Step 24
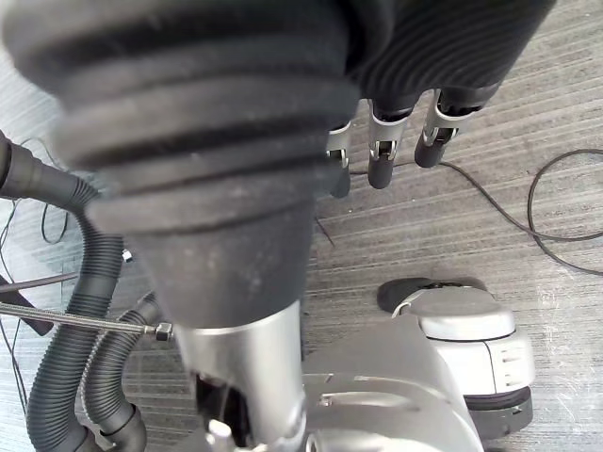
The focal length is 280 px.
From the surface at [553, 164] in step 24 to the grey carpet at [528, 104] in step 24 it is 12.4 cm.
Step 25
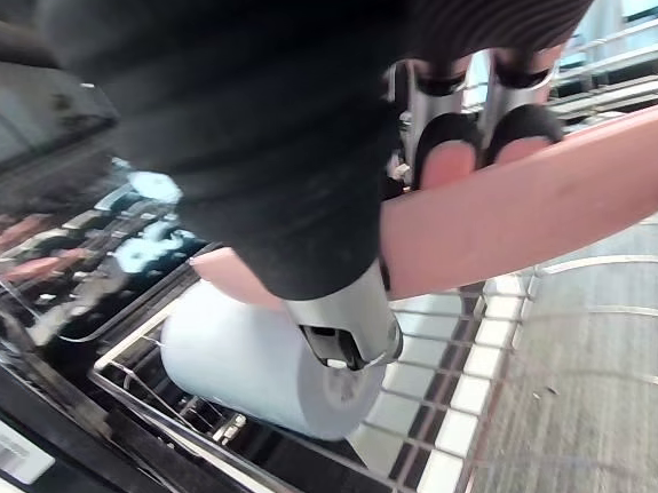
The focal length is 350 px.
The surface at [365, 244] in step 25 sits 7.5 cm from the camera.
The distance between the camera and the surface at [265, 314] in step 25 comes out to 13.0 cm.
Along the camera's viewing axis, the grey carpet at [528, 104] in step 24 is 54.0 cm out.
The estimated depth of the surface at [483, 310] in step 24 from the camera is 22.3 cm.
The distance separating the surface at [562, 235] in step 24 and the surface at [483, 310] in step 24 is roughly 43.1 cm.
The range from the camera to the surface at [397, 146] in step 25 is 6.9 cm.
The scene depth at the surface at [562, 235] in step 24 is 50.2 cm.
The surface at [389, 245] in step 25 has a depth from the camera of 9.1 cm.
